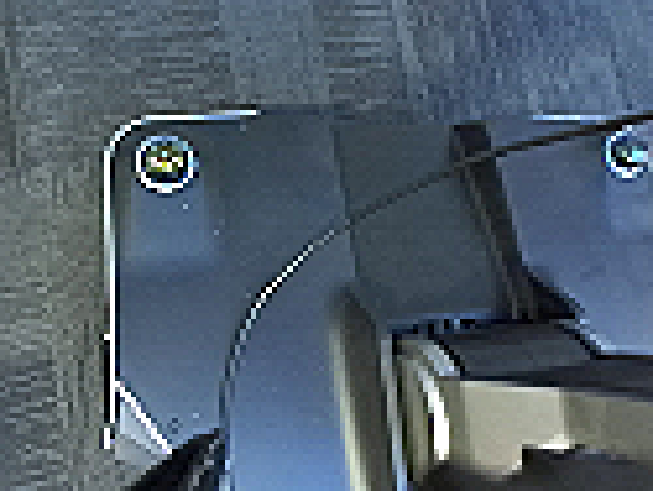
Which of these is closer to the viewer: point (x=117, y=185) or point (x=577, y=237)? point (x=117, y=185)
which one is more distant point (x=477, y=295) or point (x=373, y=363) point (x=477, y=295)
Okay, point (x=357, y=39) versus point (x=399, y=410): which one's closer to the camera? point (x=399, y=410)
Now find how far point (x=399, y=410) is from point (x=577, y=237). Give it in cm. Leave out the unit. 30.2
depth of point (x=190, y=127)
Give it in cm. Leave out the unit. 42.4
